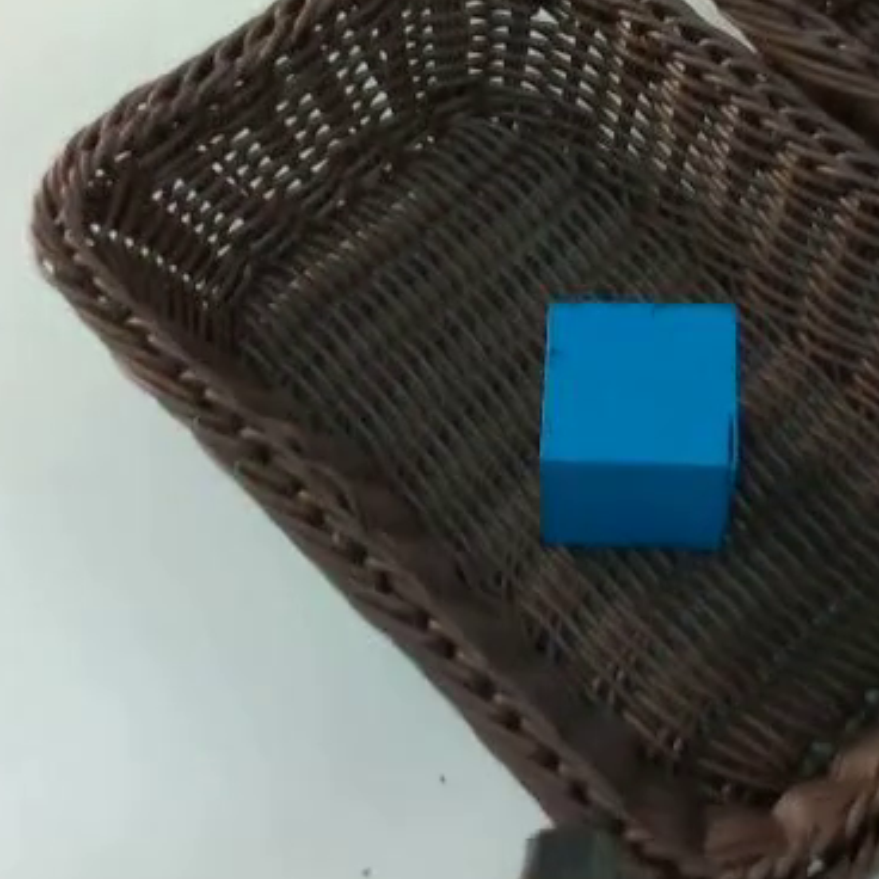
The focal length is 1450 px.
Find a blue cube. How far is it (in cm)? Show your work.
Location: (638, 428)
Opposite edges: (637, 545), (641, 303)
Apparent span = √((641 - 637)² + (545 - 303)²) = 242 px
Physical span ≈ 6.5 cm
Distance from the camera = focal length × physical span / apparent span = 1450 × 6.5 / 242 = 38.9 cm
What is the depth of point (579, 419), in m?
0.368
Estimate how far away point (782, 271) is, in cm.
43.1
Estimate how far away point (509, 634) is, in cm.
38.2
